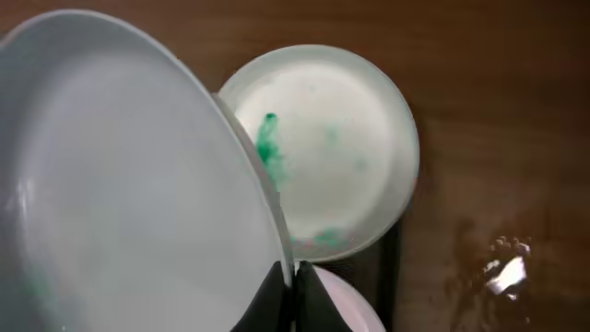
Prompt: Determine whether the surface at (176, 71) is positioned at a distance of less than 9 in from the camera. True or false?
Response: true

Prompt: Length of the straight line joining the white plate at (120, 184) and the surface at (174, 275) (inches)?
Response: 2 in

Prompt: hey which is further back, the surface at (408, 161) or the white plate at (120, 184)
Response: the surface at (408, 161)

